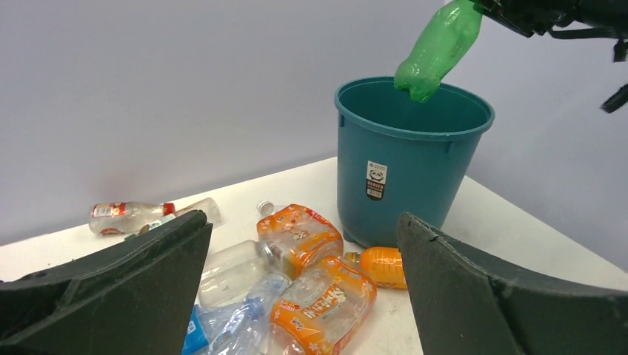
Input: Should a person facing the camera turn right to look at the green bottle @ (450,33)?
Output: no
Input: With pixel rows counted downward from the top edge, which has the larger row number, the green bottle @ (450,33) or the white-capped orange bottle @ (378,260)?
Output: the white-capped orange bottle
